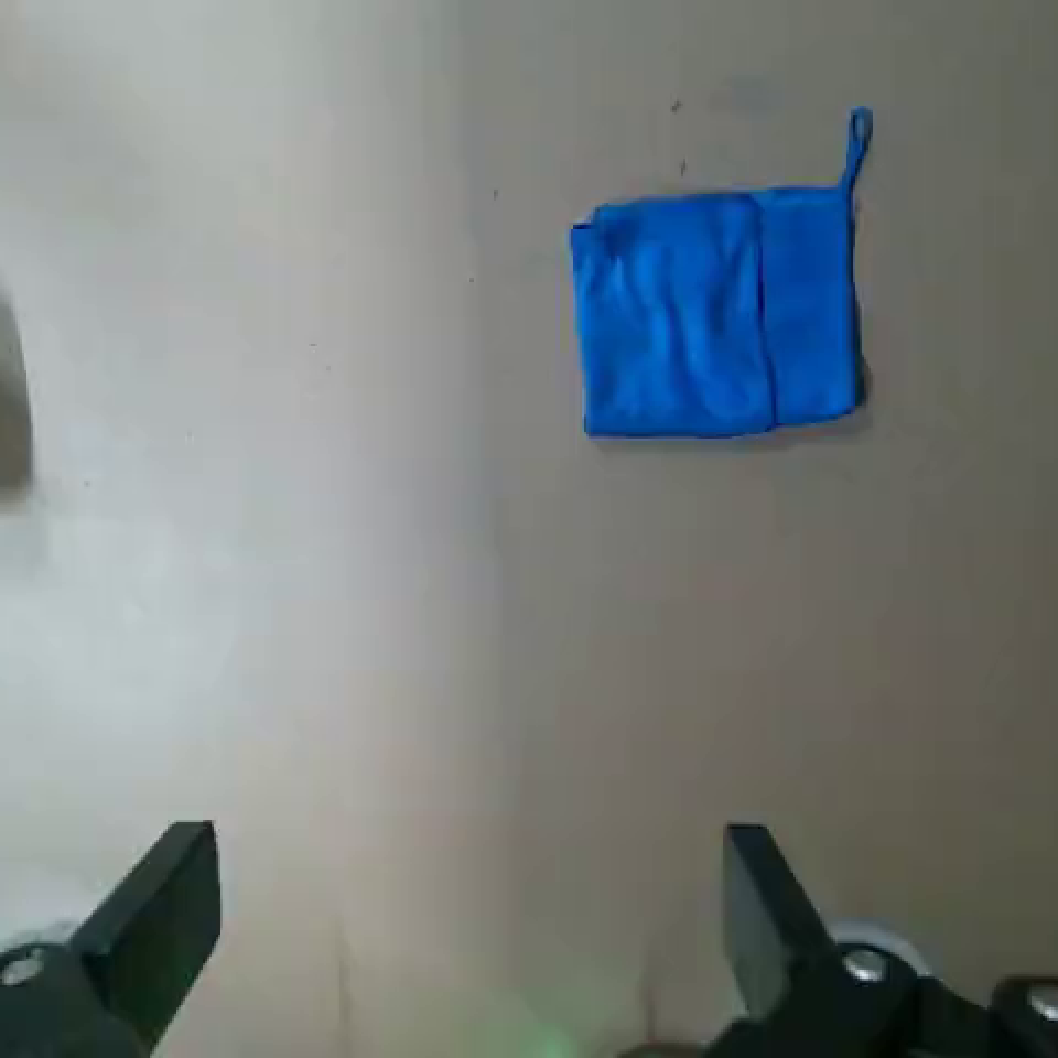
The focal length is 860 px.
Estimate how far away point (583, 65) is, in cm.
52.1
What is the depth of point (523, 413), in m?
0.565
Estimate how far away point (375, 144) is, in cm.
54.3
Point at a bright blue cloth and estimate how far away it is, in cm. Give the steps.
Position in the image: (713, 298)
Edges: (576, 289), (851, 268)
Apparent span = √((851 − 576)² + (289 − 268)²) = 276 px
Real span ≈ 17.0 cm
Distance = focal length × real span / apparent span = 860 × 17.0 / 276 = 53.0 cm
